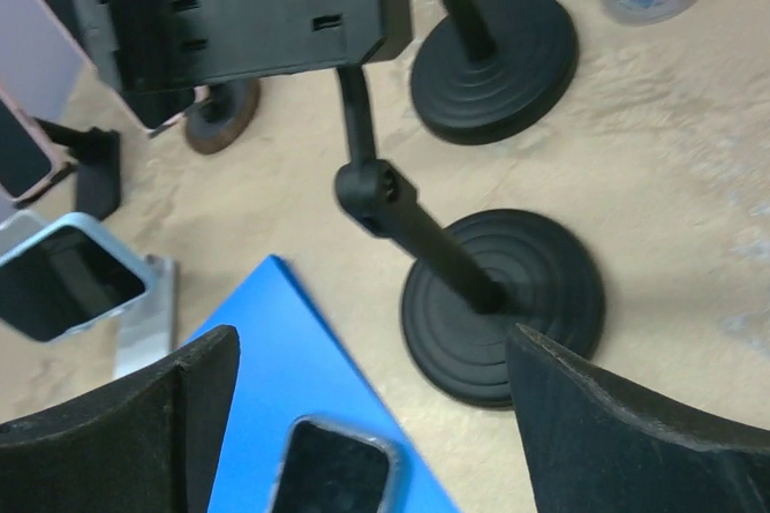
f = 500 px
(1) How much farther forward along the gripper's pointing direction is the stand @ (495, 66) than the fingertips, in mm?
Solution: Something like 221 millimeters.
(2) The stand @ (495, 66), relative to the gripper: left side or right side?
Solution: Right, I think.
